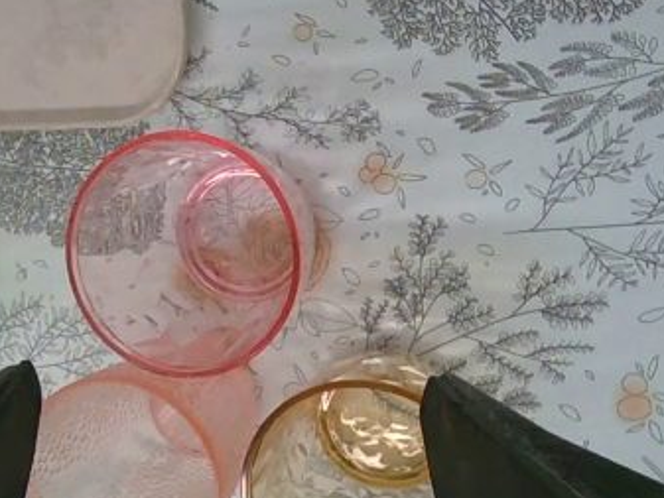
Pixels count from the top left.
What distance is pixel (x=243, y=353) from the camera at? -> ~0.258 metres.
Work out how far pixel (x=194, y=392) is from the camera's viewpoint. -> ~0.267 metres.
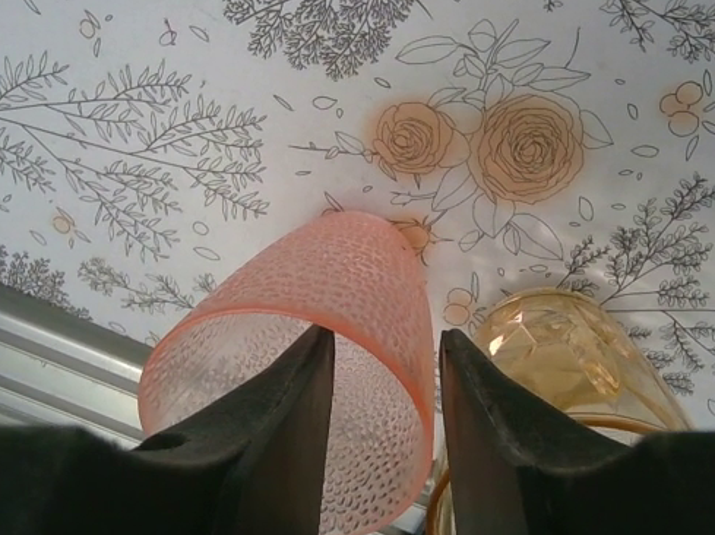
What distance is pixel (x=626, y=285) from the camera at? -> ~0.214 metres.
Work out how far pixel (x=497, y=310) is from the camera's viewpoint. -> ~0.227 metres.
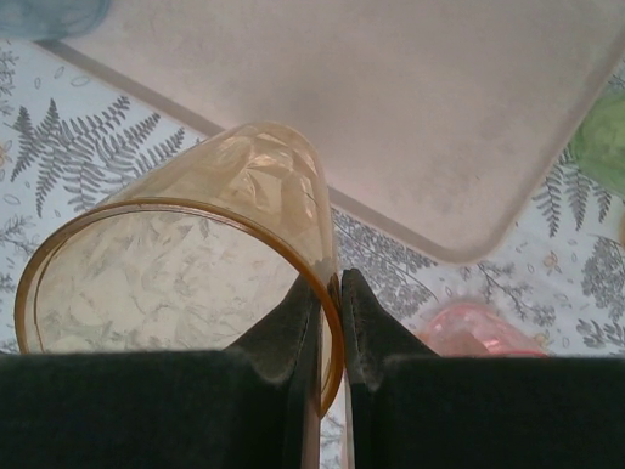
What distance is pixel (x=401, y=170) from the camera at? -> ~0.318 metres.
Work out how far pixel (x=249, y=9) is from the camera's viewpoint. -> ~0.289 metres.
